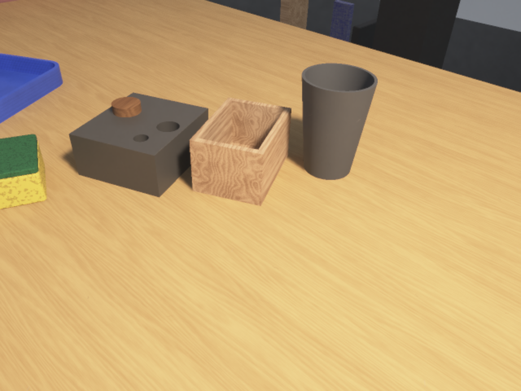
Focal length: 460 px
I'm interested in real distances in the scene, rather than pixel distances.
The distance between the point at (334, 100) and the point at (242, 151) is 9.5 centimetres.
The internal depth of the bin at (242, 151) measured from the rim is 5.1 centimetres.
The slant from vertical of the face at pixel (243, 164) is 0 degrees.
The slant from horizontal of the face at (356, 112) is 84 degrees.
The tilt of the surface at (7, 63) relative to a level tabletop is 90 degrees.
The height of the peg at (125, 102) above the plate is 0.9 centimetres.
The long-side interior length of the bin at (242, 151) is 8.6 centimetres.
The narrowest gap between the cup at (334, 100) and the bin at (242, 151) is 1.5 centimetres.
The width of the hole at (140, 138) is 1.5 centimetres.
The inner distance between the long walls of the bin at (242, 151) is 5.8 centimetres.
